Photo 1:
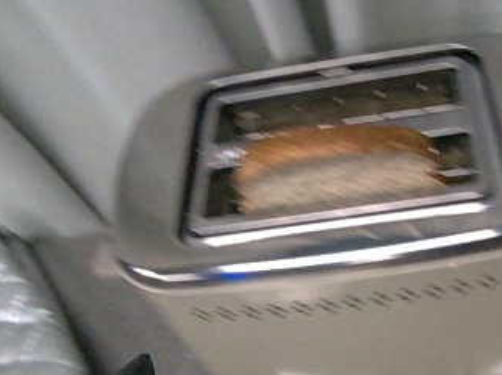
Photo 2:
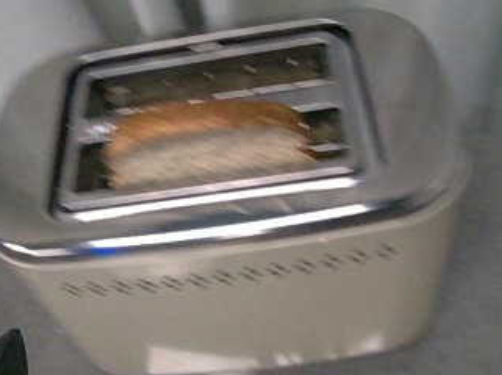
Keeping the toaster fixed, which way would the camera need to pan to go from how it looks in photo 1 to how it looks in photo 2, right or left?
right

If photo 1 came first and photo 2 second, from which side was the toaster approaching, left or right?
right

